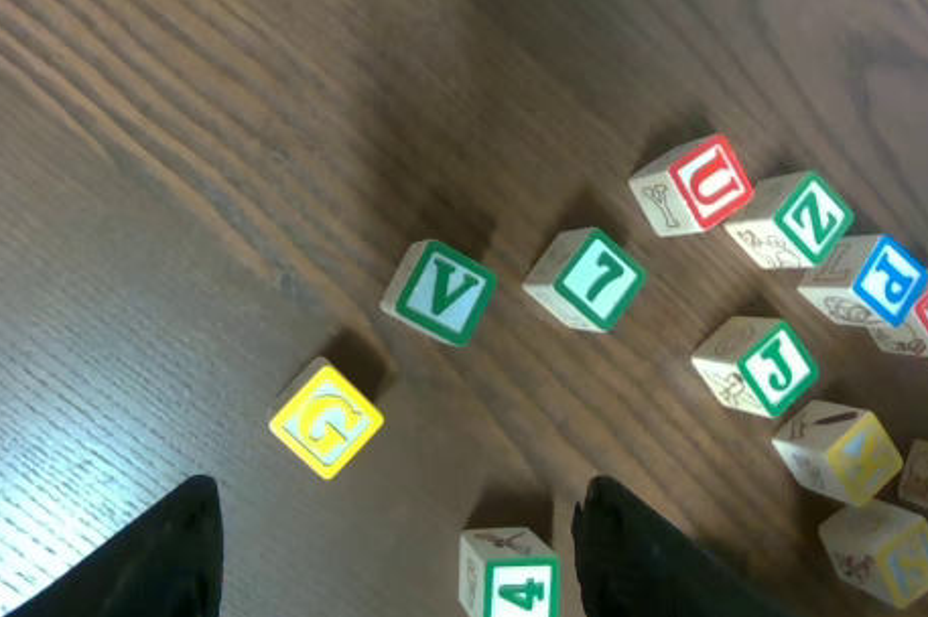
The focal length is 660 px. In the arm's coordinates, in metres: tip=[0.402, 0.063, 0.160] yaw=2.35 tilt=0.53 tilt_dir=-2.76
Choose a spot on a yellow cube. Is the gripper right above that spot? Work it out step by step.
Yellow cube: pixel (329, 421)
Where the gripper would land: (303, 390)
Error right in the image ≈ 0.009 m
Error up in the image ≈ -0.011 m
Image right, in the arm's axes = (cos(yaw), sin(yaw)) = (cos(2.35), sin(2.35)) = (-0.703, 0.711)
Image up, in the arm's axes = (-sin(yaw), cos(yaw)) = (-0.711, -0.703)
Move = error right · image right + error up · image up = 0.009 · (-0.703, 0.711) + (-0.011) · (-0.711, -0.703) = (0.001, 0.014) m
New position = tip + move = (0.402, 0.063) + (0.001, 0.014) = (0.403, 0.077) m
Distance to move = √(0.001² + 0.014²) = 0.014 m
Lined up (within 0.02 m)? 0.014 < 0.02, so yes
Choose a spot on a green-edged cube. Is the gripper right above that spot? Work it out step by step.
Green-edged cube: pixel (441, 289)
Where the gripper would land: (303, 390)
Error right in the image ≈ 0.048 m
Error up in the image ≈ 0.036 m
Image right, in the arm's axes = (cos(yaw), sin(yaw)) = (cos(2.35), sin(2.35)) = (-0.703, 0.711)
Image up, in the arm's axes = (-sin(yaw), cos(yaw)) = (-0.711, -0.703)
Move = error right · image right + error up · image up = 0.048 · (-0.703, 0.711) + 0.036 · (-0.711, -0.703) = (-0.059, 0.009) m
New position = tip + move = (0.402, 0.063) + (-0.059, 0.009) = (0.343, 0.072) m
Distance to move = √((-0.059)² + 0.009²) = 0.060 m
Lined up (within 0.02 m)? 0.060 ≥ 0.02, so no
